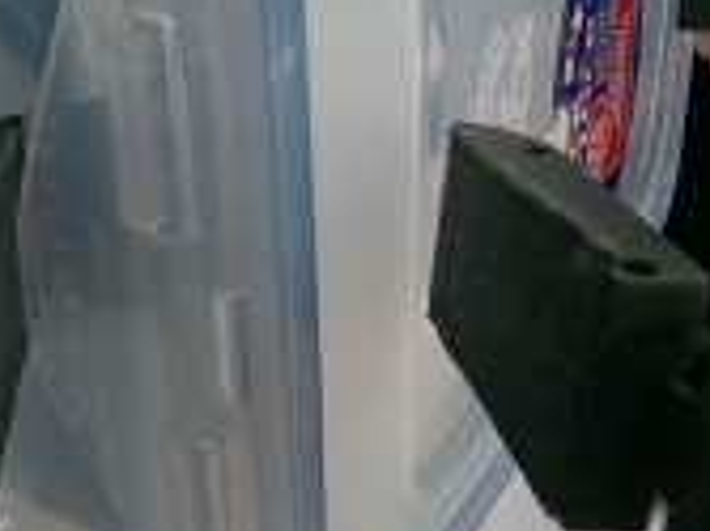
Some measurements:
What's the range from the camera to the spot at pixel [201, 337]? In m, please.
Depth: 0.110 m.
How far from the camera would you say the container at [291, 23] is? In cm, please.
9.2 cm from the camera.
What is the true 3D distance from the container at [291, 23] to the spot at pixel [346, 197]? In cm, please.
approx 2.9 cm
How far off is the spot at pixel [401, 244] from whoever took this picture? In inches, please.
The spot at pixel [401, 244] sits about 5.7 in away.
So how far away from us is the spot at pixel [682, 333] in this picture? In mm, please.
Maybe 86 mm.
